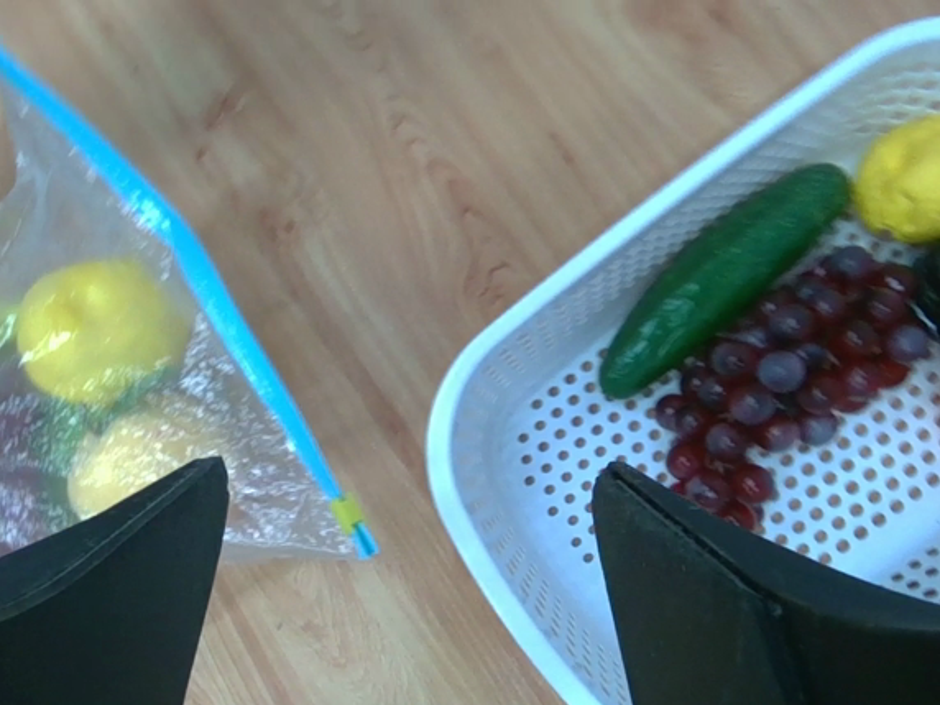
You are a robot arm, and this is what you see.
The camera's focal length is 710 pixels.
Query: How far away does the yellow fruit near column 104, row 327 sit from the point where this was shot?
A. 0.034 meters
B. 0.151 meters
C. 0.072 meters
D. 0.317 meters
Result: D
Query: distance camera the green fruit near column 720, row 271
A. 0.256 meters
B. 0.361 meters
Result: B
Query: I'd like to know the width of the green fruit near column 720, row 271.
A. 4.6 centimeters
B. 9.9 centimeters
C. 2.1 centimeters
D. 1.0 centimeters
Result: A
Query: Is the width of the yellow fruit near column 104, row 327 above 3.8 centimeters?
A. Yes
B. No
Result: A
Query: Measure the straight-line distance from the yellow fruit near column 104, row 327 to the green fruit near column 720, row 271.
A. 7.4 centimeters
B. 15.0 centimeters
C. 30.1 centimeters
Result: C
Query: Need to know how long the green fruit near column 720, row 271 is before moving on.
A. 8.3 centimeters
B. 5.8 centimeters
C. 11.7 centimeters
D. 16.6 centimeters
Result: D
